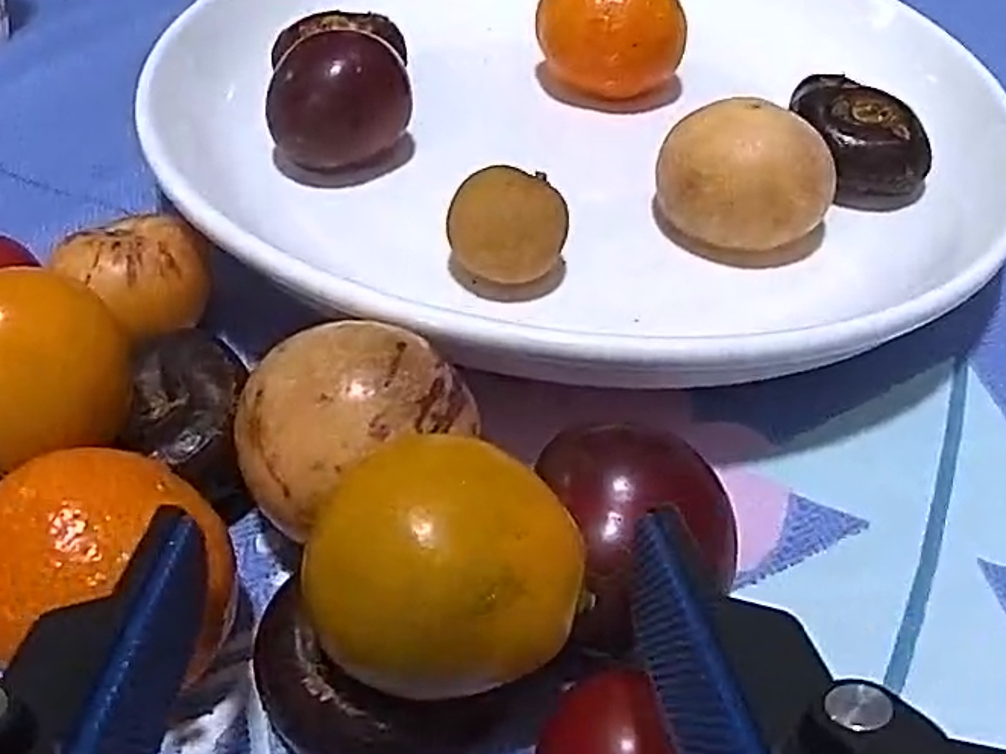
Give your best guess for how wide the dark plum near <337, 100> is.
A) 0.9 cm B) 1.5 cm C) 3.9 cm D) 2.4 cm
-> C
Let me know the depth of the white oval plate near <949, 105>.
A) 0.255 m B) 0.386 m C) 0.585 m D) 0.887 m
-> A
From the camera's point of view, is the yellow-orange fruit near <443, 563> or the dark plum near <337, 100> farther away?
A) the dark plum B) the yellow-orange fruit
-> A
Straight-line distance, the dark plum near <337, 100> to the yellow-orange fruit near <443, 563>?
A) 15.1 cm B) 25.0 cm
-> A
